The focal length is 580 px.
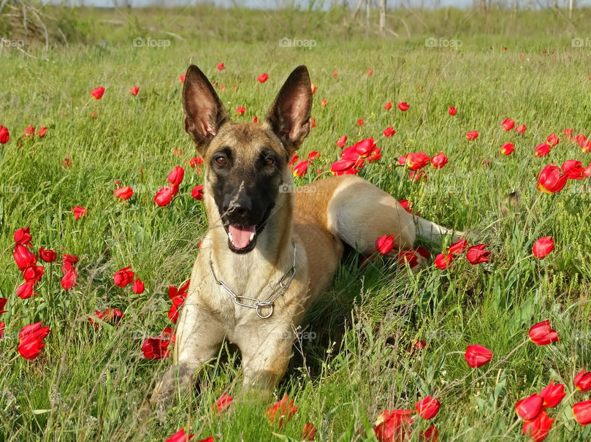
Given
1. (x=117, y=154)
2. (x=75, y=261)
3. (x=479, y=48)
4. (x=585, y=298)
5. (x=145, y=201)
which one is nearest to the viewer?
(x=75, y=261)

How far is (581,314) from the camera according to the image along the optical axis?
3.05 meters

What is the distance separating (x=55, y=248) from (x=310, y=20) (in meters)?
14.3

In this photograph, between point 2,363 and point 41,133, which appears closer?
point 2,363

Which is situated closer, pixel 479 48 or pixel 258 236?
pixel 258 236

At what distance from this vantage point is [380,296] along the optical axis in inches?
124

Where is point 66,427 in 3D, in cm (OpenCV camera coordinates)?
(-80, 72, 200)

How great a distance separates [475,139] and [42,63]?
22.8ft

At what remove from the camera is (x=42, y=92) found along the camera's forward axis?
22.1 ft

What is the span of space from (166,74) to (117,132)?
275cm

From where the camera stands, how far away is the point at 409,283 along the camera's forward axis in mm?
3044

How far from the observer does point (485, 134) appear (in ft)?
17.7

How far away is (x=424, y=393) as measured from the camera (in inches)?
90.6

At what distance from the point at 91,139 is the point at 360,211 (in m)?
2.63

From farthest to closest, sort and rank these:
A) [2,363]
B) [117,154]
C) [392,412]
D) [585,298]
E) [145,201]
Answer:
[117,154] > [145,201] > [585,298] > [2,363] > [392,412]

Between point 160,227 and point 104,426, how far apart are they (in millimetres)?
1935

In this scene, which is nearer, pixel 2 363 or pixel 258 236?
pixel 2 363

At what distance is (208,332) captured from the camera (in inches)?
116

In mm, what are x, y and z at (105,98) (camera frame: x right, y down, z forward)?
(-2147, -1386, 6565)

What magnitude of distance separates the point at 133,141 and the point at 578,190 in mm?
3651

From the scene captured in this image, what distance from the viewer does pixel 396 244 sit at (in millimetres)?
3976

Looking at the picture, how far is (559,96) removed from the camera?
6.59m

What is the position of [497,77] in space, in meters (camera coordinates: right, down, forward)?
(2.64, -1.88, 7.73)
